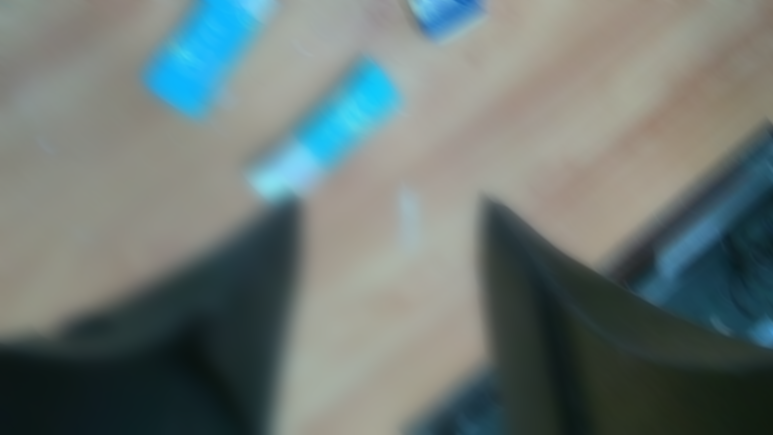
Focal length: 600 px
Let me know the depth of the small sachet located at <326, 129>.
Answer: 0.267 metres
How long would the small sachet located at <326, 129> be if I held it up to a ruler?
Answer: 0.077 metres
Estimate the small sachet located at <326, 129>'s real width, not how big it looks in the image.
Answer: 0.020 metres
